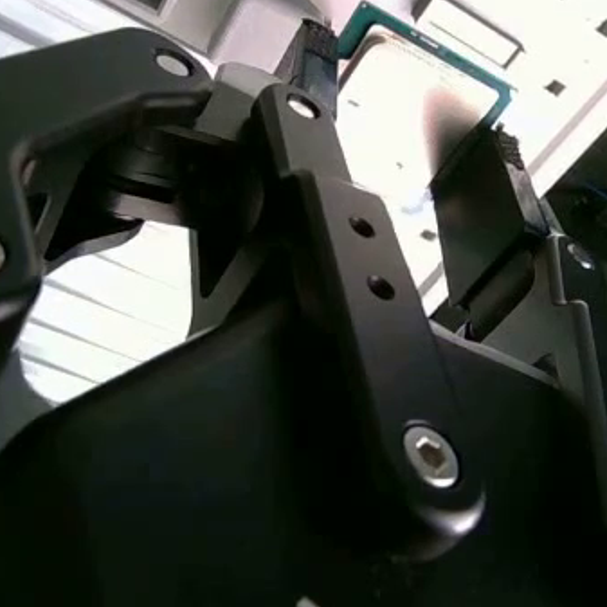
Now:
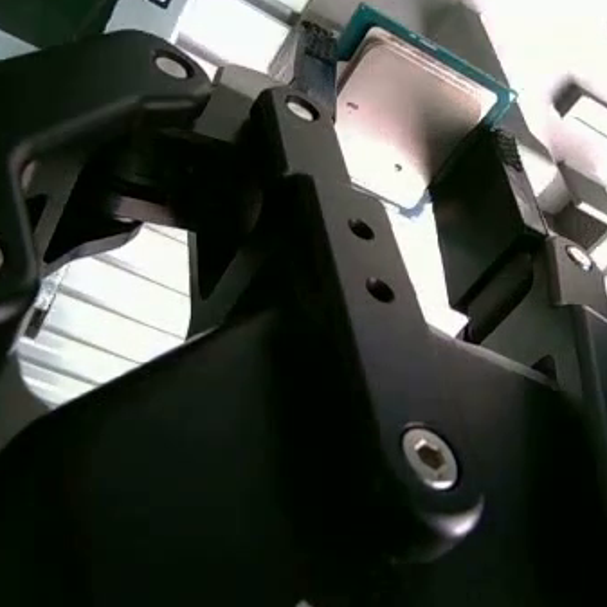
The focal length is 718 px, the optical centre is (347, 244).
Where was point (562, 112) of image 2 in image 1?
[417, 17]
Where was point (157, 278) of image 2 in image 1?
hidden
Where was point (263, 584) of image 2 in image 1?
on the gripper
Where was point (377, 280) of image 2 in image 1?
on the gripper
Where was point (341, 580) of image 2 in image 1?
on the gripper
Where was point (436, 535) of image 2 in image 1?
on the gripper
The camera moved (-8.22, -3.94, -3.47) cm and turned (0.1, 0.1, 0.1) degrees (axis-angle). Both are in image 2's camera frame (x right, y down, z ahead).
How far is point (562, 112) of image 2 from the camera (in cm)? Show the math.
In image 1: (417, 17)
Lens distortion: small
With the camera's turn undone = (417, 17) rotated by (-0.1, -0.1, -0.1) degrees = (415, 18)
Disparity in x = 415 - 562 = -147 px
Pixels from centre = 415 - 347 = 68 px
Depth = (focal length · move right - pixels from centre · move ahead) / disparity = (718 · (-8.22) - 68 · (-3.47)) / (-147) = (-5901.96 - (-235.96)) / (-147) = -5666 / (-147) = 38.5 cm
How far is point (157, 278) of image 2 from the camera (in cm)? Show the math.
In image 1: hidden, so can't triangulate
Depth ≈ 46.7 cm
